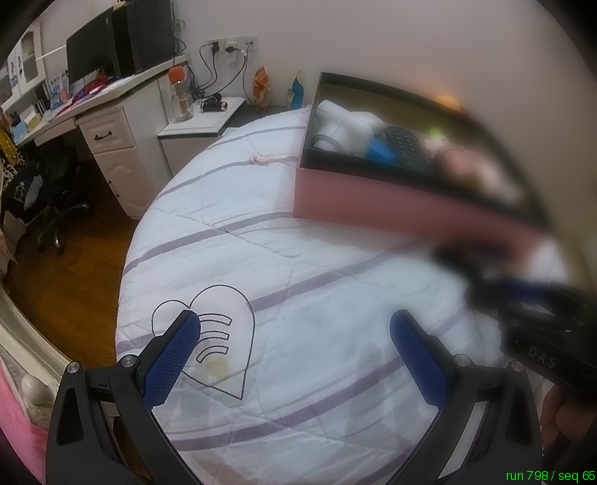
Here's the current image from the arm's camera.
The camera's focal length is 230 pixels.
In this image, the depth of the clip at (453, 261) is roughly 15 centimeters.
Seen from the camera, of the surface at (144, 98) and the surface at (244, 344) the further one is the surface at (144, 98).
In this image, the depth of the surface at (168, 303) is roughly 13 centimeters.
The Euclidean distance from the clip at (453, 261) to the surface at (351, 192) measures 10 centimeters.
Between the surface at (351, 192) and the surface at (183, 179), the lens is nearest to the surface at (351, 192).
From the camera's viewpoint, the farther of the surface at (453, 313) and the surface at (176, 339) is the surface at (453, 313).
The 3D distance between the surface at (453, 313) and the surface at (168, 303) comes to 19 centimeters.
